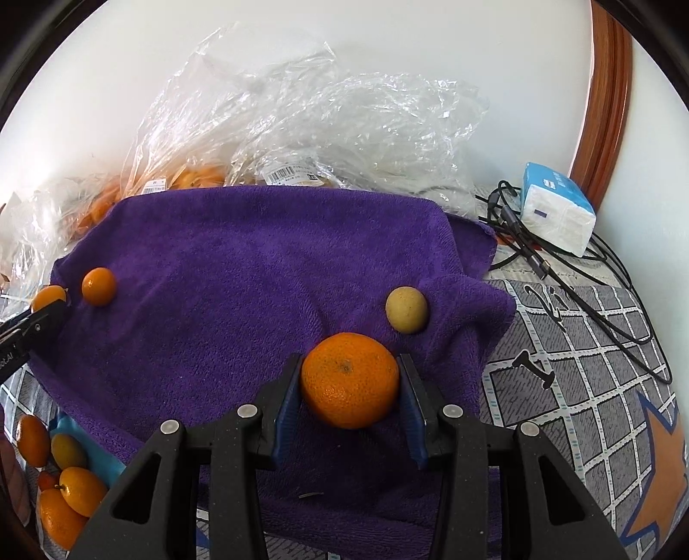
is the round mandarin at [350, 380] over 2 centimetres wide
Yep
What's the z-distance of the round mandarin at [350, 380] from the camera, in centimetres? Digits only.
9.4
